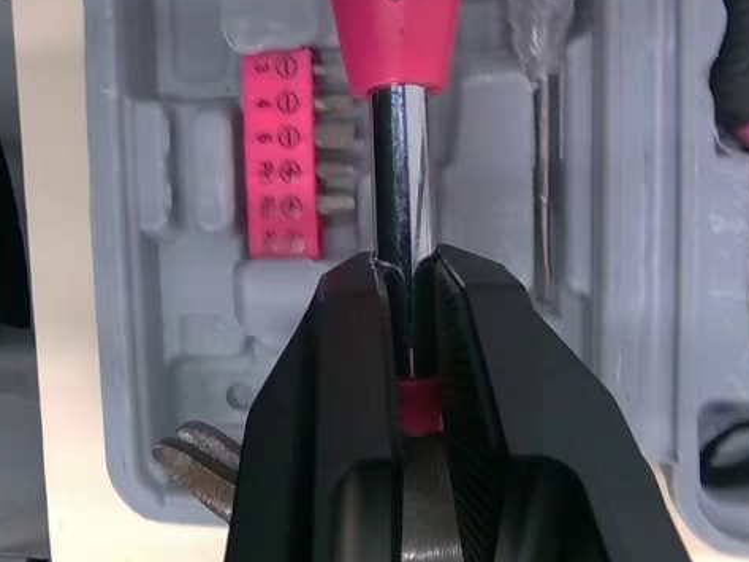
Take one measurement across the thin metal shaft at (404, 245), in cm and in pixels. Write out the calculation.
Real size ≈ 4.3 cm
Opposite edges: (398, 86), (410, 373)
Size in the image = √((410 - 398)² + (373 - 86)²) = 287 px
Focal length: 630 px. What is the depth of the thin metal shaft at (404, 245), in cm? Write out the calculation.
Depth = focal length · real size / size in the image = 630 · 4.3 / 287 = 9.4 cm
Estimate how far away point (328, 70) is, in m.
0.140
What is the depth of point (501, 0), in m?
0.135
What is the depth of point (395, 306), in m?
0.093
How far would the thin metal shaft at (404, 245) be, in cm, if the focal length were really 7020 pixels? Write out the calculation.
Depth = focal length · real size / size in the image = 7020 · 4.3 / 287 = 105.2 cm
